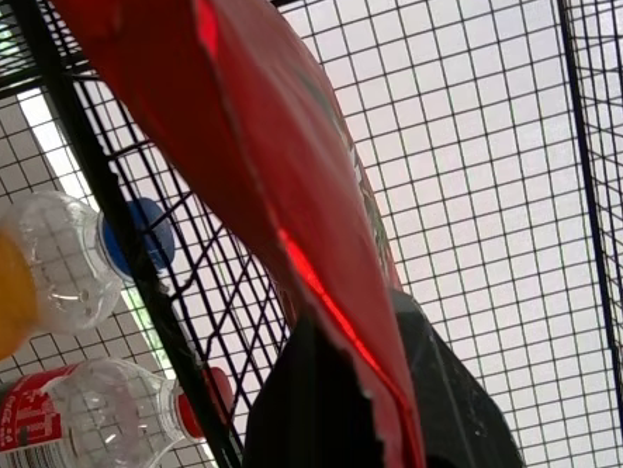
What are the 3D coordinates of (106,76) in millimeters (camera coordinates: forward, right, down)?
(70, -25, -19)

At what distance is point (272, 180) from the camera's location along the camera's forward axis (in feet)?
0.209

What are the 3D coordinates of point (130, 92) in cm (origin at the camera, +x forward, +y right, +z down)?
(6.9, -2.2, -1.7)

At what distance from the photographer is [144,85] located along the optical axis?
67 mm

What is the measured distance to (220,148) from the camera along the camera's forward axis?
6.3cm

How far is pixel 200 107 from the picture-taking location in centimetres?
6.3

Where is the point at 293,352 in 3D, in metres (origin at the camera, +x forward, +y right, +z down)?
(0.077, -0.003, 0.017)

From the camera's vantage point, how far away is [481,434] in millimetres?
68

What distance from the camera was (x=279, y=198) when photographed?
0.211 ft

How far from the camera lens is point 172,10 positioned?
0.202 feet

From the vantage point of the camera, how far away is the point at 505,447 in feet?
0.227

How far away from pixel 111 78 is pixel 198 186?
0.017 metres

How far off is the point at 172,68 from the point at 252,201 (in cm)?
1.7

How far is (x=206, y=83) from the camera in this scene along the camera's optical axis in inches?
2.42

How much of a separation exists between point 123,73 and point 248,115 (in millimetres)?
18
